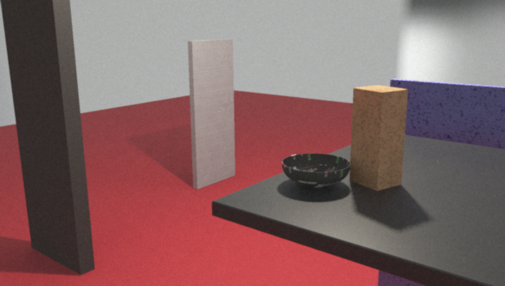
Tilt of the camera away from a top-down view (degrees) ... 76°
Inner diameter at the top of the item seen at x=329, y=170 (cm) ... 13 cm
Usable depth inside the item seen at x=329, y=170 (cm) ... 4 cm
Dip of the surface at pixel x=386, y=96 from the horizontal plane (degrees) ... 90°
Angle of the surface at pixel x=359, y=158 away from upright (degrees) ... 0°
